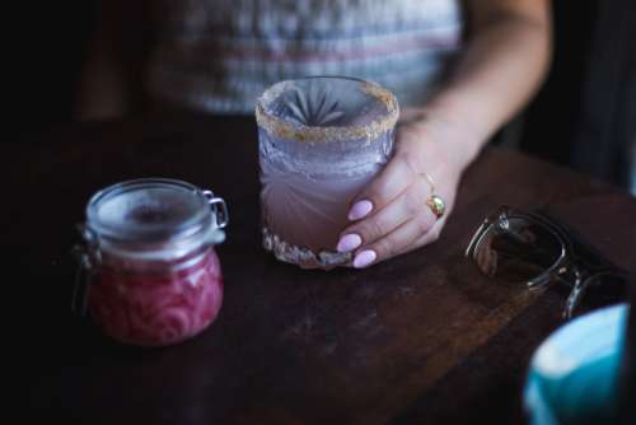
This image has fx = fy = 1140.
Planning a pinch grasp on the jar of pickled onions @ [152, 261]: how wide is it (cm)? 9.1 cm
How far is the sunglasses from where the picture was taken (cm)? 69.6 cm
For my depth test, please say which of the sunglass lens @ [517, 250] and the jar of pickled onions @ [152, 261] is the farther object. the sunglass lens
